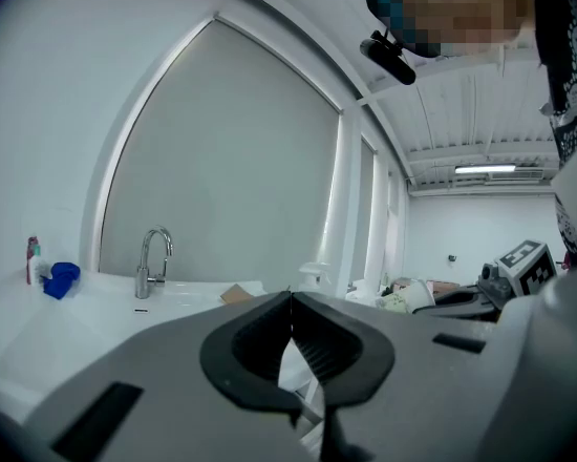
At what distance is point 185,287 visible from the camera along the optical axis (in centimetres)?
55.7

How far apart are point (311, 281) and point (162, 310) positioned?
1.642 feet

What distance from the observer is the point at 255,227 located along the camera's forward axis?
3.209 ft

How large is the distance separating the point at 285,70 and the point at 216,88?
755mm

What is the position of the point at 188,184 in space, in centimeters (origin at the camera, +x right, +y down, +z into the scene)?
(-50.0, -22.5, 69.1)

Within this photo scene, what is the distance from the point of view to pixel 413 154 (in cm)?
243.8

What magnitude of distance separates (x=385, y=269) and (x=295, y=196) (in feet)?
8.54

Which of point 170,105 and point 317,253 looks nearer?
point 170,105

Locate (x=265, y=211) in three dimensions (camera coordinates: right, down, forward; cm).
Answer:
(-14.8, -12.6, 102.0)

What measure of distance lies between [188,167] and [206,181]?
11.5 cm

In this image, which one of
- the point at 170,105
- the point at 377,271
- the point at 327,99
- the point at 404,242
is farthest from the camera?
the point at 404,242

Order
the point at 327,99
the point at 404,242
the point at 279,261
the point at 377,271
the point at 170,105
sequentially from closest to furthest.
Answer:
the point at 170,105 < the point at 279,261 < the point at 327,99 < the point at 377,271 < the point at 404,242

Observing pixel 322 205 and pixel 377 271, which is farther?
pixel 377 271

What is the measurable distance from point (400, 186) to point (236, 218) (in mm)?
3376

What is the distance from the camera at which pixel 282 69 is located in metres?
0.97

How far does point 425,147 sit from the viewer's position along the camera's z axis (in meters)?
2.22

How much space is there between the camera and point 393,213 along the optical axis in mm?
2780

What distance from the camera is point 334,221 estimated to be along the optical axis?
149.0 centimetres

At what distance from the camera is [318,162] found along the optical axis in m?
1.34

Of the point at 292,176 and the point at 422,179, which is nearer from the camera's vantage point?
the point at 292,176

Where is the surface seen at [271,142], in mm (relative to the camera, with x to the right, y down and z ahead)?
(-121, -610, 987)

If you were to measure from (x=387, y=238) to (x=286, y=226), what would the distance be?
256.3 cm

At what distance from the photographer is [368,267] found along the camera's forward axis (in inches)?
87.83
